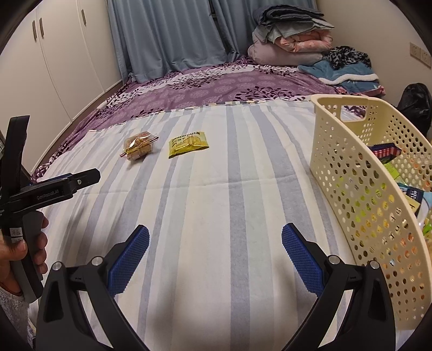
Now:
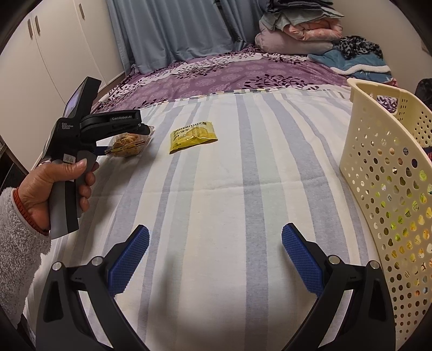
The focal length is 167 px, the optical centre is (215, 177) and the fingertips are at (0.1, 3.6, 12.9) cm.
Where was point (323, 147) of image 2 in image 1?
[296, 151]
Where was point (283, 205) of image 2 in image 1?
[260, 197]
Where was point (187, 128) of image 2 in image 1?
[184, 137]
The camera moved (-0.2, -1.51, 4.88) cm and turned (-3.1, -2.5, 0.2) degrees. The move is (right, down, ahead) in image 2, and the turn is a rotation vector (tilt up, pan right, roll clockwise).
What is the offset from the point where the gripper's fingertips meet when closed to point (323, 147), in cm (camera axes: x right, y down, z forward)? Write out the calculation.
Match in image 1: (296, 151)
Lens distortion: too large to triangulate
Depth ≈ 18.5 cm
Right of the camera ≈ 14.3 cm
Down from the camera ≈ -4.0 cm
Offset = (right, down, depth) − fingertips = (14.3, -4.0, 18.5) − (0.1, 3.6, 12.9) = (14.2, -7.6, 5.6) cm
Is that point where the fingertips would close? no
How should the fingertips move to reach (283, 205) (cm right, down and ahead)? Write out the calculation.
Match in image 1: (260, 197)
Lens distortion: too large to triangulate
Depth ≈ 15.0 cm
Right of the camera ≈ 6.6 cm
Down from the camera ≈ 2.7 cm
Offset = (right, down, depth) − fingertips = (6.6, 2.7, 15.0) − (0.1, 3.6, 12.9) = (6.5, -0.9, 2.1) cm
Is that point where the fingertips would close? no
